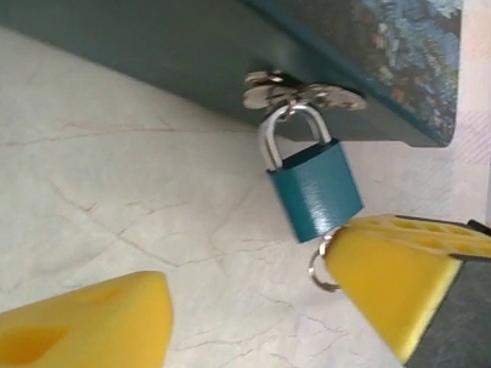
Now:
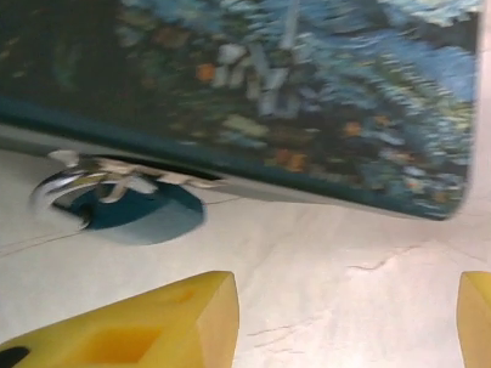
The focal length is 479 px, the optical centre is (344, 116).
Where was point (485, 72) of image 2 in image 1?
hidden
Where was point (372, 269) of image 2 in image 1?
hidden
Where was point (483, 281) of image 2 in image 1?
on the gripper
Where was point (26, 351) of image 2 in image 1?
on the gripper
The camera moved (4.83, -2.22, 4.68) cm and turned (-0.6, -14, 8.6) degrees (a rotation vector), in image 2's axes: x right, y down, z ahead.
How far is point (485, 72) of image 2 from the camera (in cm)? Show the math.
Same point in image 1: hidden, so can't triangulate
Depth ≈ 31.7 cm
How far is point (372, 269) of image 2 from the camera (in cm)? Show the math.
Same point in image 1: hidden, so can't triangulate
Depth ≈ 21.7 cm
